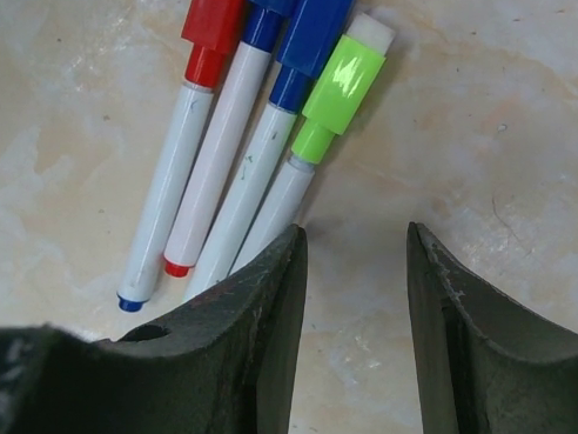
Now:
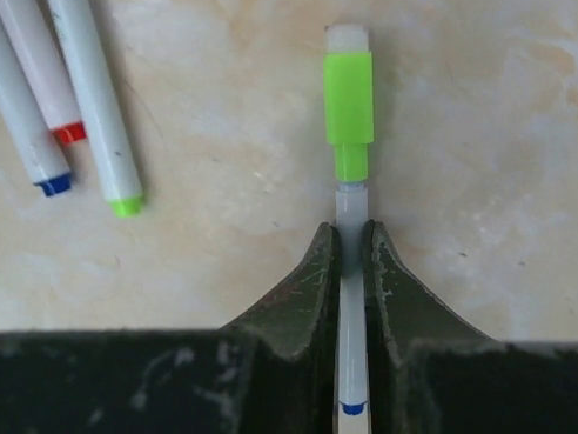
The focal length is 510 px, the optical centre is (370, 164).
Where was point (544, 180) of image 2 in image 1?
[571, 313]
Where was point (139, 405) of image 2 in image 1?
on the gripper
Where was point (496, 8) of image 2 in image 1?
[545, 154]
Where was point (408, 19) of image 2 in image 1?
[461, 155]
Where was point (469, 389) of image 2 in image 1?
on the gripper
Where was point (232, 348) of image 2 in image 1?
on the gripper
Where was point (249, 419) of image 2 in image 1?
on the gripper
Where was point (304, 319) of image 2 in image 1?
on the gripper
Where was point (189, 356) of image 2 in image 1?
on the gripper
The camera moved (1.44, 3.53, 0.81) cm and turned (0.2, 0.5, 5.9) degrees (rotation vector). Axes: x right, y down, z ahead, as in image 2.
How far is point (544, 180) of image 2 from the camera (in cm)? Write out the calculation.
Same point in image 1: (571, 313)
Lens distortion: small
With the camera's turn undone = (571, 313) rotated by (-0.2, -0.5, -5.9) degrees = (580, 293)
Shift in y = 293 - 180 = 113 px
Pixels from centre = 293 - 164 = 129 px
Depth = (focal length × move down - pixels from centre × move ahead) / shift = (510 × 3.53 - 129 × 0.81) / 113 = (1800.3 - 104.49) / 113 = 1695.81 / 113 = 15.0 cm
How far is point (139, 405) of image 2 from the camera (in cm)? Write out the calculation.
Same point in image 1: it moves with the camera, so can't triangulate
Depth by eye ≈ 3.1 cm
